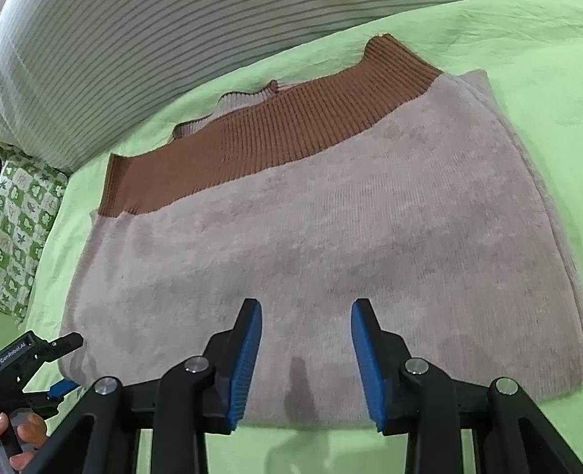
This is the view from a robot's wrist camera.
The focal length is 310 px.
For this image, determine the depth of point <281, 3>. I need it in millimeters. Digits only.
231
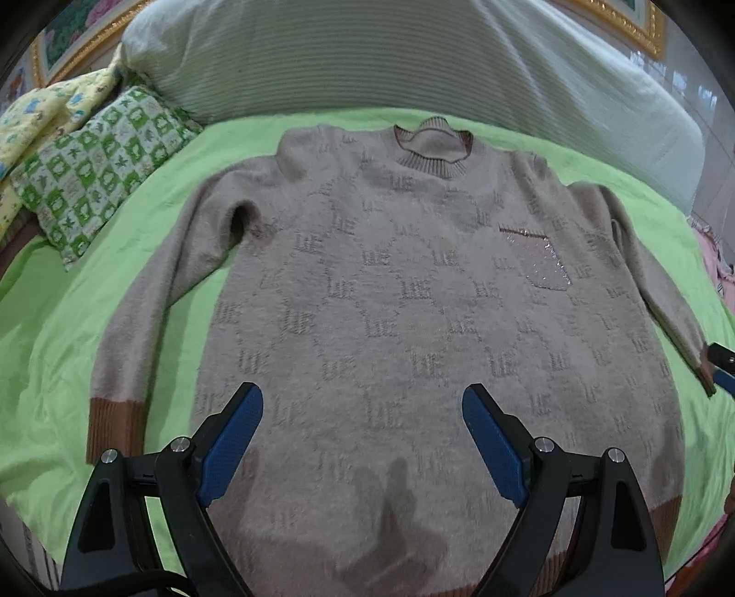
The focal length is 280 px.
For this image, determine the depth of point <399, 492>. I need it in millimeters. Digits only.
144
